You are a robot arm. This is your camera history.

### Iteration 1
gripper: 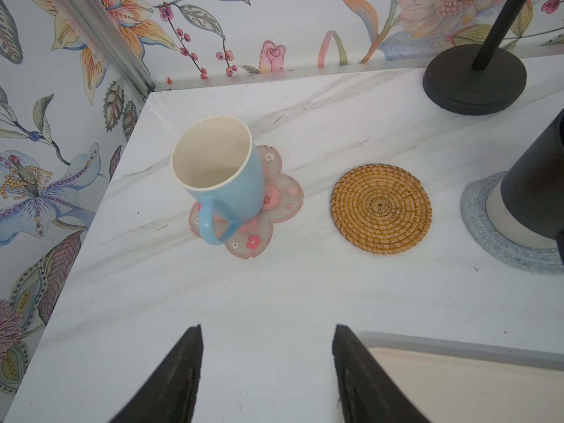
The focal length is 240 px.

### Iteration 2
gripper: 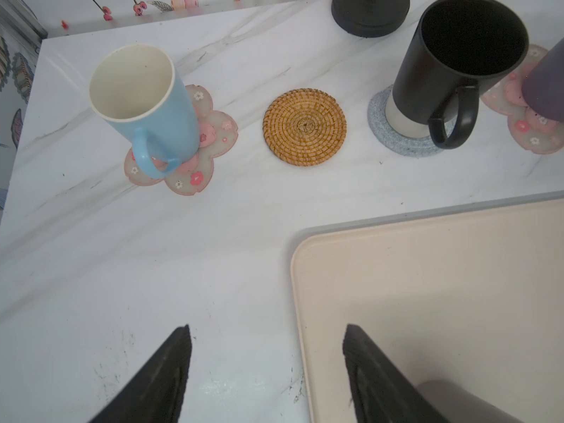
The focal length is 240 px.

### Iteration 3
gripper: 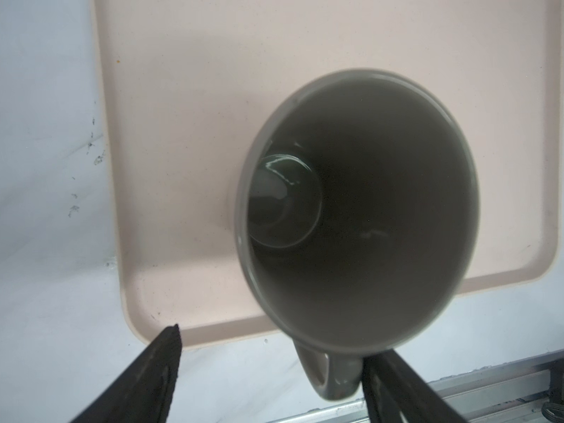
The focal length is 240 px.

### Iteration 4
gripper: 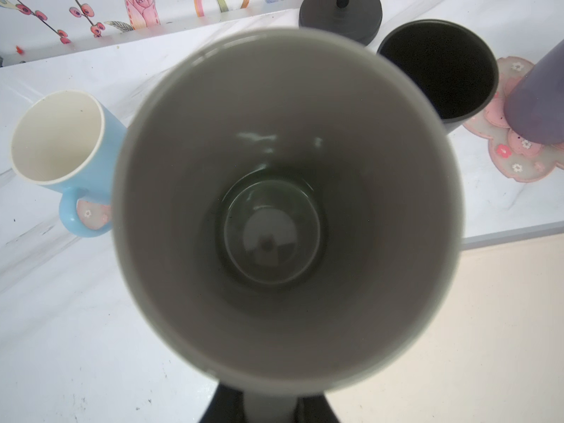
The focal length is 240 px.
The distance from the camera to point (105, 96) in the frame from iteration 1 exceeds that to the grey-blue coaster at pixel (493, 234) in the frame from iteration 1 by 159 mm.
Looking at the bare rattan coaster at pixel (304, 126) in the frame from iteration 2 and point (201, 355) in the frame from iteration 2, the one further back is the bare rattan coaster at pixel (304, 126) in the frame from iteration 2.
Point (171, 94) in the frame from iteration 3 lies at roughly 155 mm from the camera.
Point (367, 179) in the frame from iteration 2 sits 295 mm from the camera.
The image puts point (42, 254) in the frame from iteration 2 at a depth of 273 mm.
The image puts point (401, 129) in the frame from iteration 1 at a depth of 326 mm.
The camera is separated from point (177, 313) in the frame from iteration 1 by 271 mm.
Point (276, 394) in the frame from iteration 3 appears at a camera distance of 197 mm.
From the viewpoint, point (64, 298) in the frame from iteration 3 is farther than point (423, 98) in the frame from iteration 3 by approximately 78 mm.
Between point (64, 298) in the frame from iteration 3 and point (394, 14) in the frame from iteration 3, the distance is 313 mm.
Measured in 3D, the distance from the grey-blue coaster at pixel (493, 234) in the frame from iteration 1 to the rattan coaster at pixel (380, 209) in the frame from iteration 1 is 106 mm.
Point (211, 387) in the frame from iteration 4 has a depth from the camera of 233 mm.
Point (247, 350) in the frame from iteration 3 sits 188 mm from the camera.
